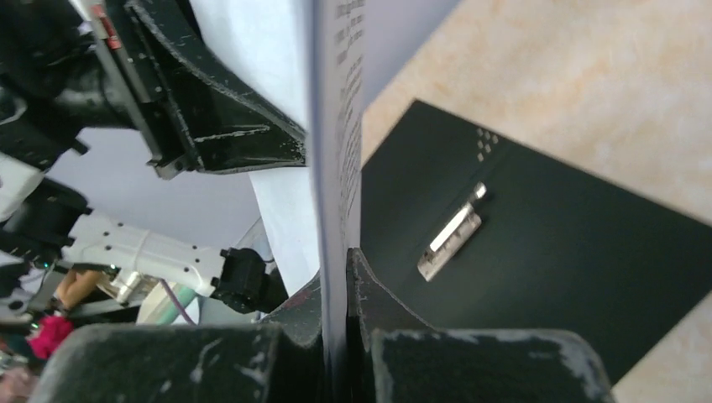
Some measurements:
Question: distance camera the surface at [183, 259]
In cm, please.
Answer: 53 centimetres from the camera.

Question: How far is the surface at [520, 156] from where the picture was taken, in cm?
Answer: 44 centimetres, roughly.

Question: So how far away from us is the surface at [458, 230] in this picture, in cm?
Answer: 45 centimetres.

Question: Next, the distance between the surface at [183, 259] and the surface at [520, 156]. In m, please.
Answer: The distance is about 0.48 metres.

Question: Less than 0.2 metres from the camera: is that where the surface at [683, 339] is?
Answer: No.

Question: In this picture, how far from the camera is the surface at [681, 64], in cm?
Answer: Its depth is about 35 centimetres.

